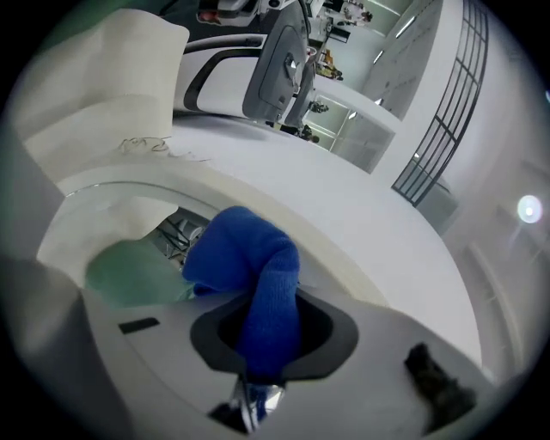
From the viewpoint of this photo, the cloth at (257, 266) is 0.10 meters away.
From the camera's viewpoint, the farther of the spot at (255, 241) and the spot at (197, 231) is the spot at (197, 231).
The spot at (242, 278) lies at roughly 0.10 meters from the camera.
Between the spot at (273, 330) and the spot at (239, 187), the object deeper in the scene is the spot at (239, 187).
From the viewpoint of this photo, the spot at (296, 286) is 0.09 meters away.
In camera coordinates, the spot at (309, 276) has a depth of 0.14 meters.
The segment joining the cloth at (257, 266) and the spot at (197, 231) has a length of 1.27 meters.
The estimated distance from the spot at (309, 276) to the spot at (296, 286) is 0.06 meters.
